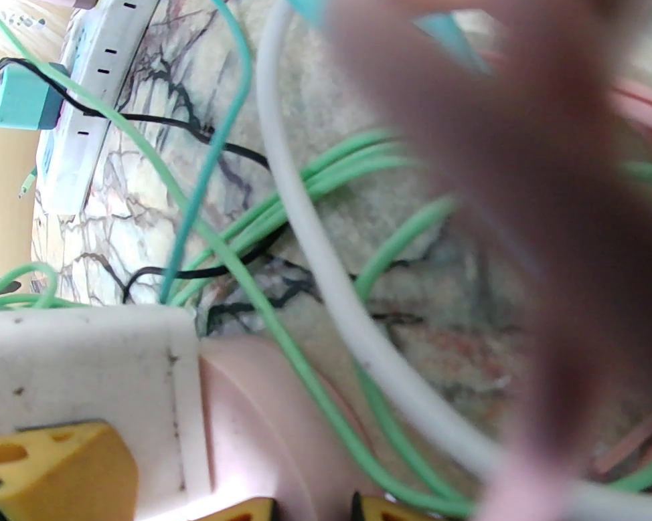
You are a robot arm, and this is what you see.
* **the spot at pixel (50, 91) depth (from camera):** 22.0 cm
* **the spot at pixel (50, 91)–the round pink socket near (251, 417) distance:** 23.8 cm
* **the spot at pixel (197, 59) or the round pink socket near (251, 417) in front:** the round pink socket near (251, 417)
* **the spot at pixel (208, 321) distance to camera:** 16.0 cm
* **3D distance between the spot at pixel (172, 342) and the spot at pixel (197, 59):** 12.7 cm
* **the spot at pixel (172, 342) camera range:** 9.7 cm
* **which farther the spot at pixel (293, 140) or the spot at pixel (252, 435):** the spot at pixel (293, 140)
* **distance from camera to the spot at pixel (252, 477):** 9.8 cm
